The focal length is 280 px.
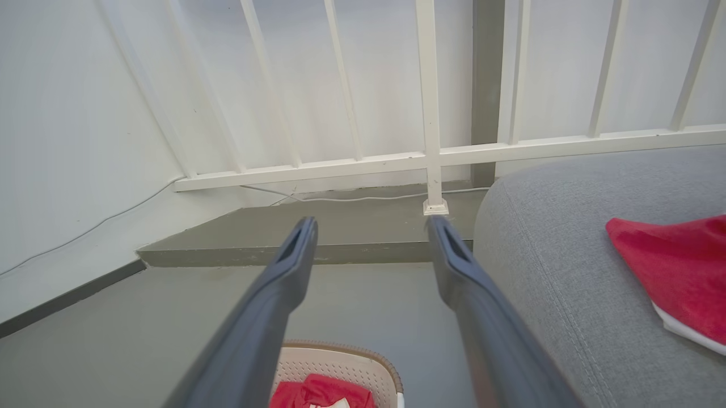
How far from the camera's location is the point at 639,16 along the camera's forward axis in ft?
2.206

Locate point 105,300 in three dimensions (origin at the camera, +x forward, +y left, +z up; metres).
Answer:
(0.867, 0.838, -0.314)

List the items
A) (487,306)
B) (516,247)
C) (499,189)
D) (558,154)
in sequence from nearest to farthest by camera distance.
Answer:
(487,306), (516,247), (499,189), (558,154)

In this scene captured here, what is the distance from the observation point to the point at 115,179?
0.836 m

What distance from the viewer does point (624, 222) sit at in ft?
0.837

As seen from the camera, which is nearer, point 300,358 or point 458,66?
point 300,358

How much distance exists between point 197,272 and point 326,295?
0.484 meters

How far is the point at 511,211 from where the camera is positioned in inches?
15.33

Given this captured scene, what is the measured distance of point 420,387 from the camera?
50.6 centimetres

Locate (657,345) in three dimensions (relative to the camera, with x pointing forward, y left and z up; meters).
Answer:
(0.186, -0.212, -0.102)

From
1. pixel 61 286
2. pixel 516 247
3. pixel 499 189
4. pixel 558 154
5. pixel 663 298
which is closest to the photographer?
pixel 663 298

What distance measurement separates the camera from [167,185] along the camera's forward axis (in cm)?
92.3

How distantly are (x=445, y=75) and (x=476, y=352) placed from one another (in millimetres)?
948

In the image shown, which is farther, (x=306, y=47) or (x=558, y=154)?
(x=306, y=47)

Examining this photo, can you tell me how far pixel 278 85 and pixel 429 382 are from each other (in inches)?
38.11

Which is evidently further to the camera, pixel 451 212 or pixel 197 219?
pixel 197 219

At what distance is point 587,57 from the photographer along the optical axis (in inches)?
29.64

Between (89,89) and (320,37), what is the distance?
0.668m

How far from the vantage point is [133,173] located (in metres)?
0.858

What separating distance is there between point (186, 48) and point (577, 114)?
1.171 m

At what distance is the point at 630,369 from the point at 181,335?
86.4 cm

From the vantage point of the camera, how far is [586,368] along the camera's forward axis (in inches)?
8.08

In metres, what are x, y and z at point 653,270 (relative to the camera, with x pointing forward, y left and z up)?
(0.210, -0.231, -0.053)
